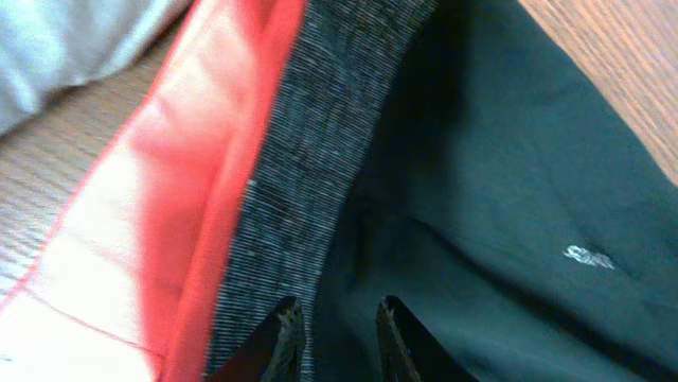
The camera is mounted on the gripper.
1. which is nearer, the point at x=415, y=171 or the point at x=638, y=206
The point at x=415, y=171
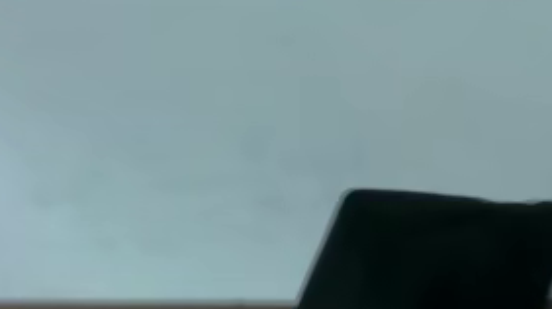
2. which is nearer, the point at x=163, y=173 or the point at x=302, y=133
The point at x=302, y=133
